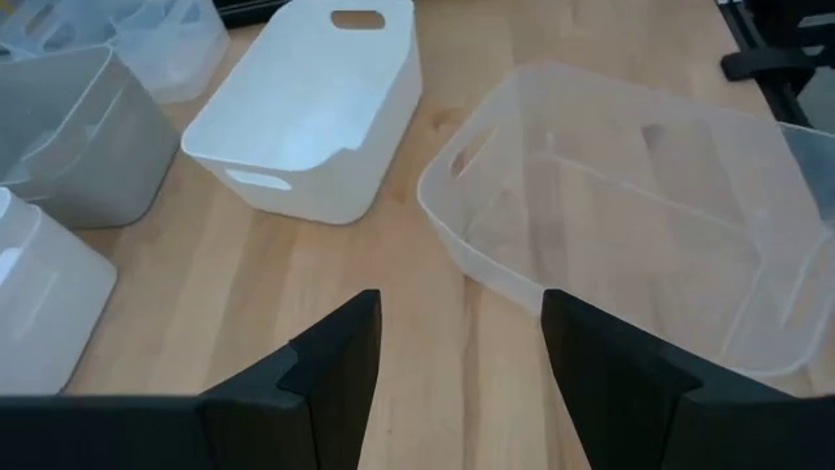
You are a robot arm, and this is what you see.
Input: Project the fingertip-to-grey bin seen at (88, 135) vector onto the approach axis: how long is it, in centimetres? A rough figure will do.
Output: 26
Input: how far forward must the claw go to be level with the white basket seen at (294, 135)
I need it in centimetres. A rough figure will do.
Output: 33
Input: alignment move for the grey bin, in centimetres? A rough figure will do.
Output: 29 left, then 2 up
